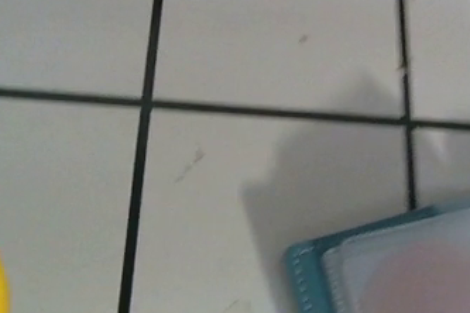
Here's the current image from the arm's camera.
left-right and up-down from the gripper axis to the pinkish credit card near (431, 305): right 5 cm, down 8 cm
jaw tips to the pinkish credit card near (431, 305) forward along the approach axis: 7 cm
